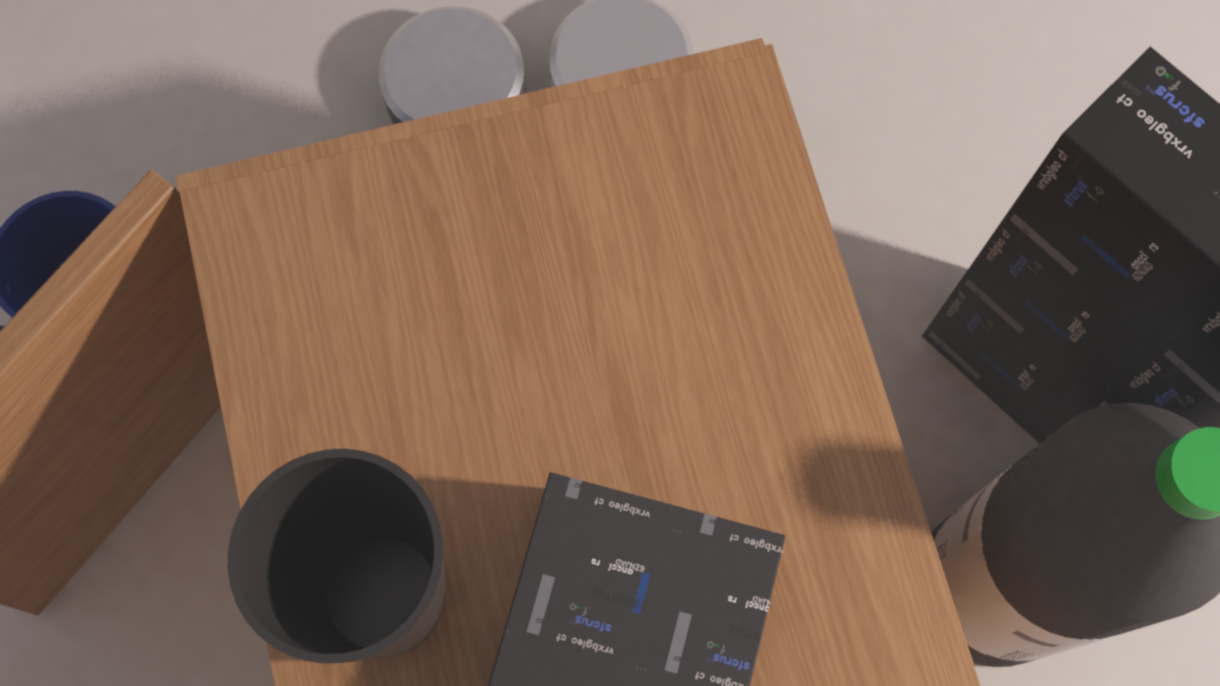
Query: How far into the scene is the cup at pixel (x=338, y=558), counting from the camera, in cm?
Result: about 59.0cm
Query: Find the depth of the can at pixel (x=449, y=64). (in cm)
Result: about 87.0cm
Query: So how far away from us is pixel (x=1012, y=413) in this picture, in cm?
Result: about 83.8cm
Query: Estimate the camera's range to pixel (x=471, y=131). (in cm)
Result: about 65.0cm
